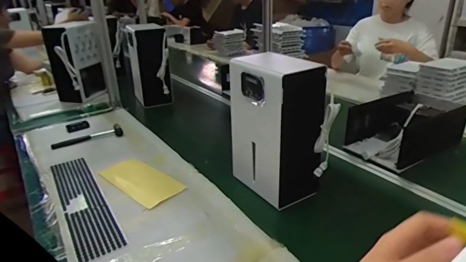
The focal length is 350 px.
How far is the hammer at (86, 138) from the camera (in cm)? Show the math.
Edges: (51, 144), (123, 130)
Actual size parallel to the image plane ≈ 26.9 cm
Apparent size = √((123 − 51)² + (144 − 130)²) = 73 px
Depth = focal length × actual size ÷ apparent size = 350 × 26.9 ÷ 73 = 129.0 cm
